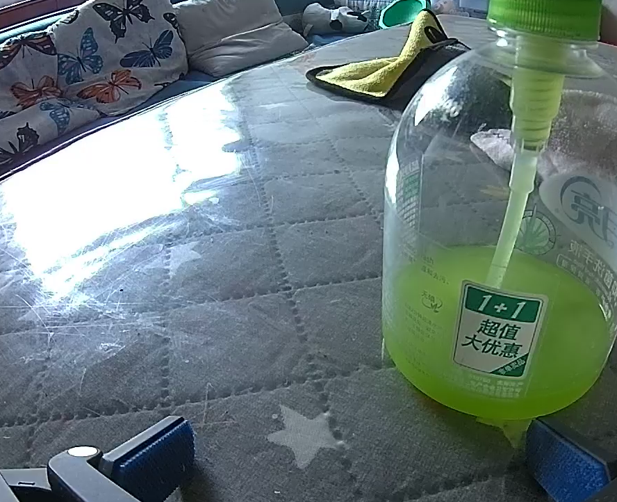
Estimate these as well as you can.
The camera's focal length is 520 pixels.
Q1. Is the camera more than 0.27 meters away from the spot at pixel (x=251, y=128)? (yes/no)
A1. yes

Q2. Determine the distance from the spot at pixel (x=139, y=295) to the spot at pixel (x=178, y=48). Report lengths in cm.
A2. 186.6 centimeters

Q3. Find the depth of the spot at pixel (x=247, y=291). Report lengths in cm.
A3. 22.3 centimeters

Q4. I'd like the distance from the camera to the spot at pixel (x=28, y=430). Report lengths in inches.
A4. 6.3 inches

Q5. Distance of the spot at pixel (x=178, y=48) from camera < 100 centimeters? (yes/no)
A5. no

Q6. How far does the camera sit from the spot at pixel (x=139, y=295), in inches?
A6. 8.8 inches

